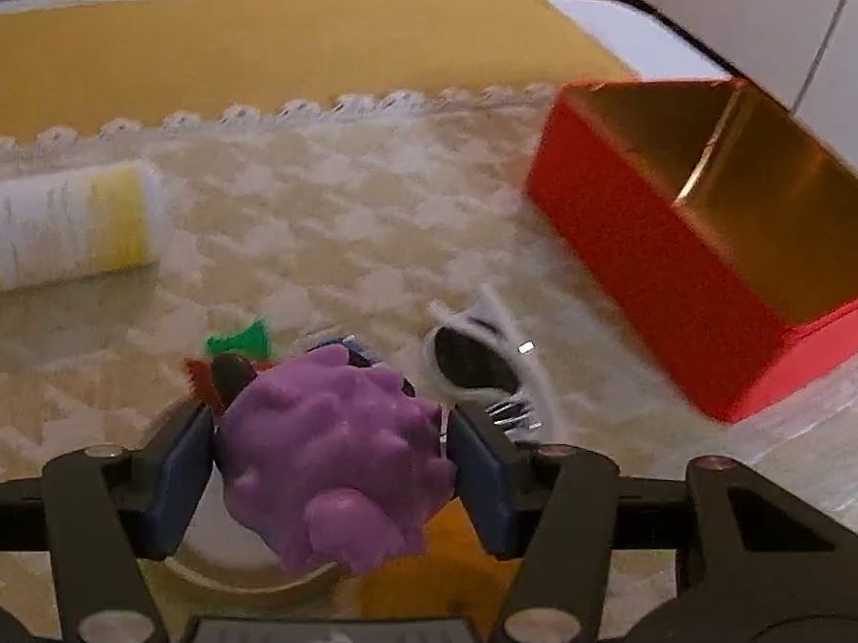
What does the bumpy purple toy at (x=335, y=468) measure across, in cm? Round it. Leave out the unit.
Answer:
4
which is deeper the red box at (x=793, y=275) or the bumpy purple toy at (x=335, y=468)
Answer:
red box
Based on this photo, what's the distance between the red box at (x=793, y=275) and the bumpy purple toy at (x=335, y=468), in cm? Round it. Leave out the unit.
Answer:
38
